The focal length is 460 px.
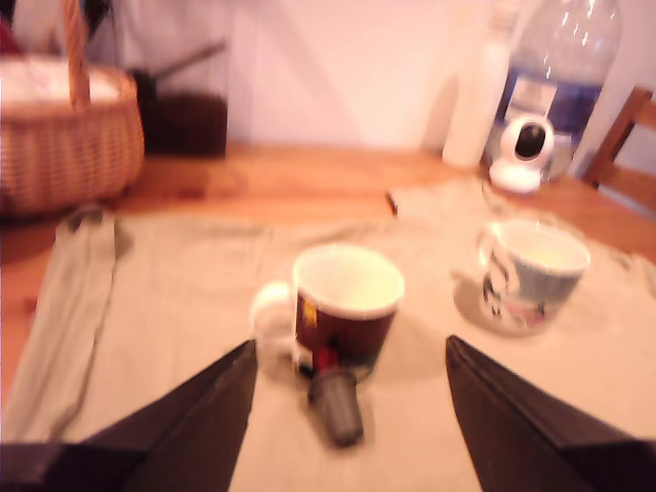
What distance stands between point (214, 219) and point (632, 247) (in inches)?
22.47

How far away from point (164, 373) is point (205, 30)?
1.690 feet

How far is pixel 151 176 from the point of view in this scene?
608 mm

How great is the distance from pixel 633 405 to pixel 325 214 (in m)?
0.38

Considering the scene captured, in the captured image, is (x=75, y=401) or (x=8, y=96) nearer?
(x=75, y=401)

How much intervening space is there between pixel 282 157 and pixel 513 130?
0.37 m

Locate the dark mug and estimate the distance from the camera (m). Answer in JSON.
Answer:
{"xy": [347, 309], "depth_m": 0.304}

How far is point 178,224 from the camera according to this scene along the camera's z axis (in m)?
0.49

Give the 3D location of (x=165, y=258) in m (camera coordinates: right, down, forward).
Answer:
(-0.159, 0.008, 0.446)

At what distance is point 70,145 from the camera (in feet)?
1.48

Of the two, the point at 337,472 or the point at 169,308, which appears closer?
the point at 337,472

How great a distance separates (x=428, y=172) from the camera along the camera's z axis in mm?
787

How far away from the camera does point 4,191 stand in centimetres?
43.6

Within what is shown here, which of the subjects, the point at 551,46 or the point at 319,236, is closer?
the point at 319,236

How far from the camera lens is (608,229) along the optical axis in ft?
2.28

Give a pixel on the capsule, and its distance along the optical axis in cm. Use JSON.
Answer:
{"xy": [338, 405], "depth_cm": 30.1}

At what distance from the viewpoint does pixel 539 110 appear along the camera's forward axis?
2.482 ft

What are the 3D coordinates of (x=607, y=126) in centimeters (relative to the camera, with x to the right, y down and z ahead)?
(55.1, -24.6, 92.7)

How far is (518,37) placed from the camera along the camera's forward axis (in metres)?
0.78
